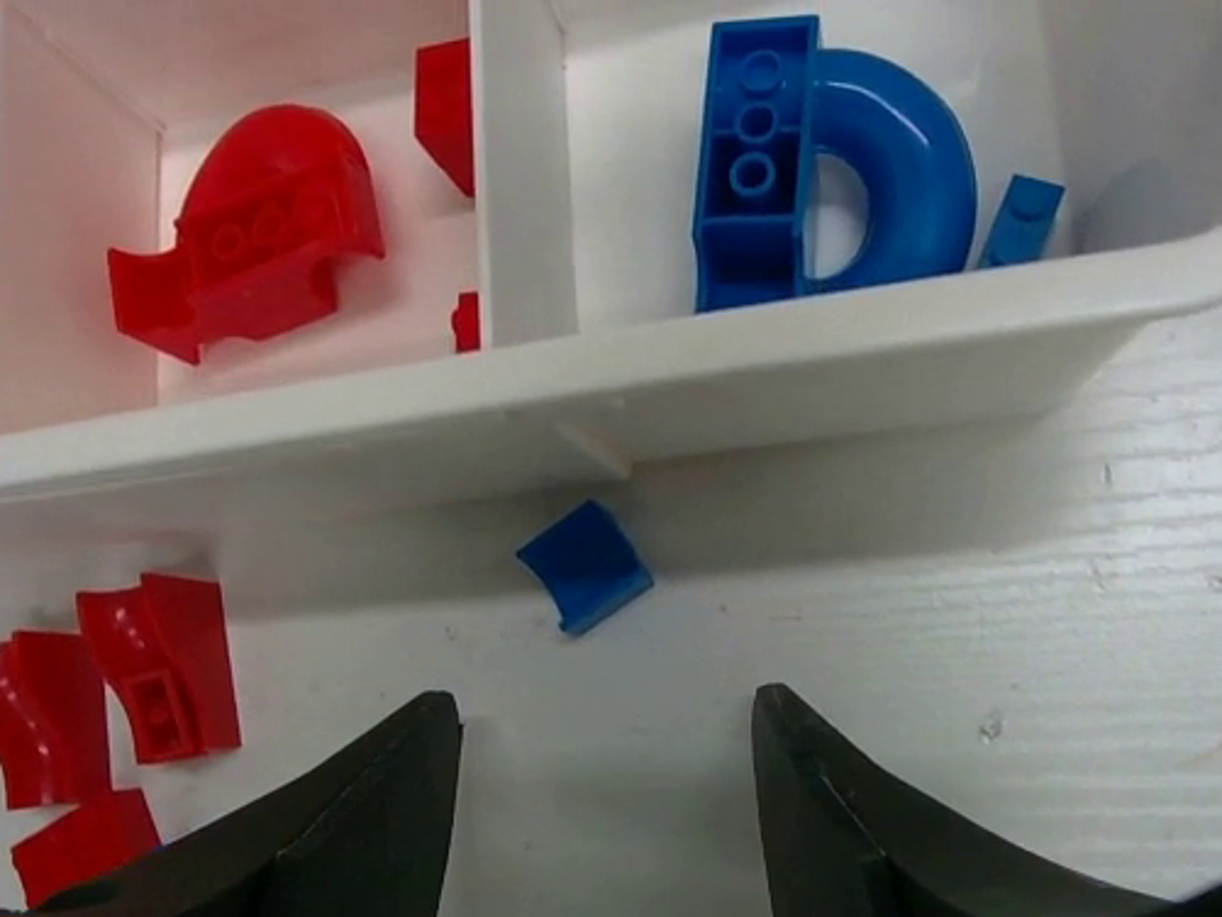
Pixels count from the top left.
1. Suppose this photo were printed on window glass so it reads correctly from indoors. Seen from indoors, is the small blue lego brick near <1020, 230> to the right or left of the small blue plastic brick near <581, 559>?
right
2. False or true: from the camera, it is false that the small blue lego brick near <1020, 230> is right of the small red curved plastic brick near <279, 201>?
false
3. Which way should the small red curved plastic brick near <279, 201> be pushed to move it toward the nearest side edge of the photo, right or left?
left
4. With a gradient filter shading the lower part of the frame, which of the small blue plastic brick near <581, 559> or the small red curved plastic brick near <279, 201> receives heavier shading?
the small blue plastic brick
